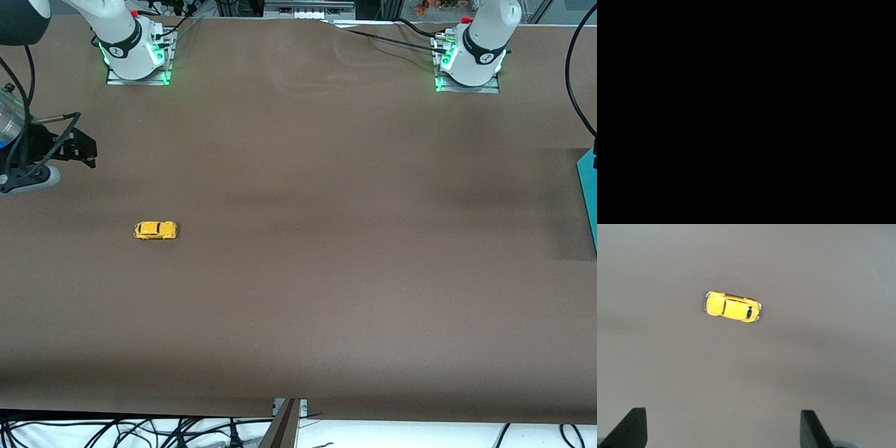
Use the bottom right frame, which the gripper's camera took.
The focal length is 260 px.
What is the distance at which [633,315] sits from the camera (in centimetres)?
54.0

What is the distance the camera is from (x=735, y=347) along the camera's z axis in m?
0.561

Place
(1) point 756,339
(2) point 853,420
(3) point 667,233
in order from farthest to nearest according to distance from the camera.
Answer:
(2) point 853,420 → (1) point 756,339 → (3) point 667,233

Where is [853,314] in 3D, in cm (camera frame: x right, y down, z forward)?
(21.9, -4.5, 54.1)

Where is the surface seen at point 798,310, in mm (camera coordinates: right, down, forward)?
(106, -53, 538)

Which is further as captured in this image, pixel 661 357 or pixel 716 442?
pixel 716 442

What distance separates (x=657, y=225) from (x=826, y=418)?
0.544 meters

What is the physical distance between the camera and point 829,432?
61.9 centimetres

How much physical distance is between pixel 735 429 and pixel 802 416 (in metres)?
0.505

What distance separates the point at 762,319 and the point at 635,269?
0.274 meters

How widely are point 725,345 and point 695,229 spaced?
24.1 cm

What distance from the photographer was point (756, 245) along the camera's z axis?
0.501 m

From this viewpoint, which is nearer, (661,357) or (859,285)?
(859,285)

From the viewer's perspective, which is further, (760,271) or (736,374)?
(736,374)

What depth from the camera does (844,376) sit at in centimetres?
58.0

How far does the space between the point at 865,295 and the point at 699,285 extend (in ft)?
1.101

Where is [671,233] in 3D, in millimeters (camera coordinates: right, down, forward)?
(-146, -197, 494)

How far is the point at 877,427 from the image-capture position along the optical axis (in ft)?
2.020

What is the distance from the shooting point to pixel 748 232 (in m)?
0.494

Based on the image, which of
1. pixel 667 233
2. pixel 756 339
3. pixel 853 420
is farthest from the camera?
pixel 853 420

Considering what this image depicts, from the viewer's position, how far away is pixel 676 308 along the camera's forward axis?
53.7cm

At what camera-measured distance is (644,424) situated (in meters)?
0.159

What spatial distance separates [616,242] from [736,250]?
0.769ft
